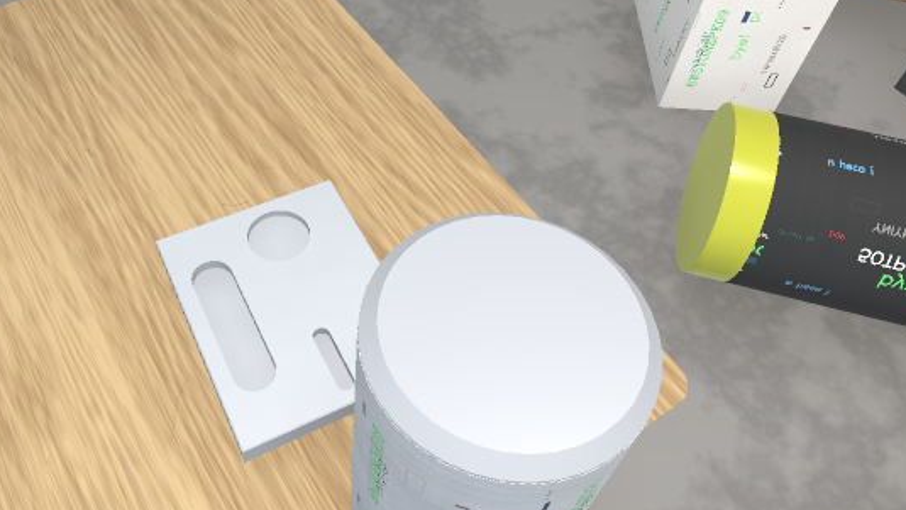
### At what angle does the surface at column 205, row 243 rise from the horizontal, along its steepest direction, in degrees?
0 deg.

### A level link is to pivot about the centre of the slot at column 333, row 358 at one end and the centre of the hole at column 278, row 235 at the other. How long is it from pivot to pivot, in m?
0.06 metres.

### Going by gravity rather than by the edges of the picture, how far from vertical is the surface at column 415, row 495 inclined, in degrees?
0 deg.

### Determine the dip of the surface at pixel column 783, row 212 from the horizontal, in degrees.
48 deg.

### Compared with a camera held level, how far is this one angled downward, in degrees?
54 deg.

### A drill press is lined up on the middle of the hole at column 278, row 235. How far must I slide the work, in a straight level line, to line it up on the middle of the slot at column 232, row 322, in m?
0.04 metres.

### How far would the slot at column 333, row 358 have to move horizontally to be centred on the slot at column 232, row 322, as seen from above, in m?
0.04 metres.

